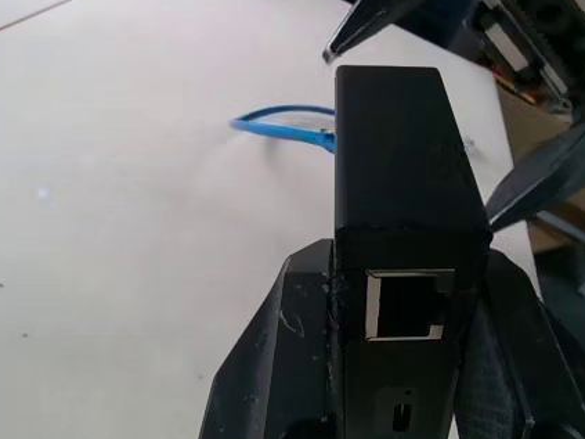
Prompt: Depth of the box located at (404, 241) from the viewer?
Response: ~2.8 inches.

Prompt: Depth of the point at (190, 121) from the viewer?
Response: ~13.8 inches.

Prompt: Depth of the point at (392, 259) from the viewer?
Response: ~2.9 inches.

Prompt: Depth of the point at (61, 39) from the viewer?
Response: ~14.5 inches.

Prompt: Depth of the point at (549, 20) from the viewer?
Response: ~6.3 inches.

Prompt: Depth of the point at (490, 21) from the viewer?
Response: ~6.8 inches.

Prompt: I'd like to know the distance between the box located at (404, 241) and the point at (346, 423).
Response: ~1.4 inches.

